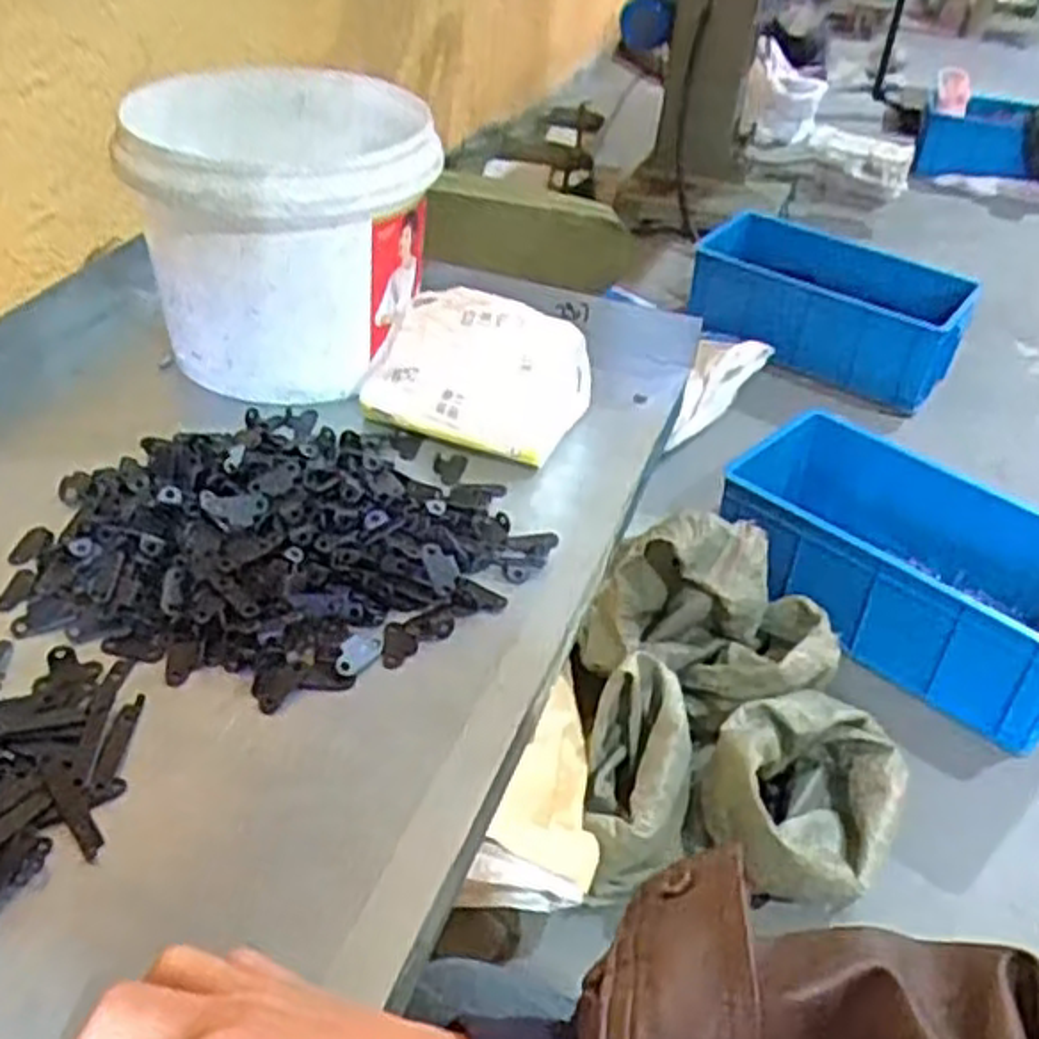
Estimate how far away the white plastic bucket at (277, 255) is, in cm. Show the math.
Opposite edges: (274, 66), (274, 405)
Actual size ≈ 21.6 cm
Size in pixels = 405 - 66 = 339 px
Focal length ≈ 1040 px
Distance = focal length * actual size / size in pixels = 1040 * 21.6 / 339 = 66.3 cm
